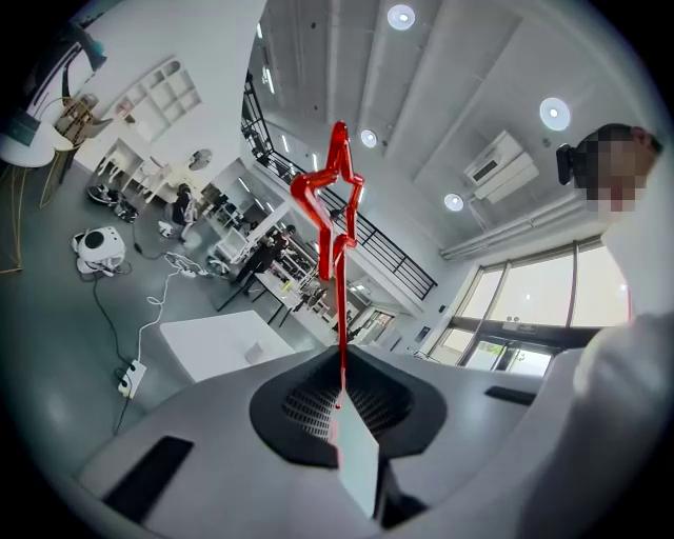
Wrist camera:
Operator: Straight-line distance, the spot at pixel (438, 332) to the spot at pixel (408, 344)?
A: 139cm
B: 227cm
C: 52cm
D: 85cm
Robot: D
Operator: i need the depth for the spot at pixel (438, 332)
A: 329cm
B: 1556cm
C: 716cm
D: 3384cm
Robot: A
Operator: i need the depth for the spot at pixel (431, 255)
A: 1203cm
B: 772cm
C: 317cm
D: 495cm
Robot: D
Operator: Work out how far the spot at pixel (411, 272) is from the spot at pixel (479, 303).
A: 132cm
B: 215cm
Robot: B
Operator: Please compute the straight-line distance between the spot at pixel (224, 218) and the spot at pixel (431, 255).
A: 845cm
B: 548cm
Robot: A
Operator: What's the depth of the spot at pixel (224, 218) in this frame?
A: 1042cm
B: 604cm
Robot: B
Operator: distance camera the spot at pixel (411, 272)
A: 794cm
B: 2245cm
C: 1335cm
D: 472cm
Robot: D
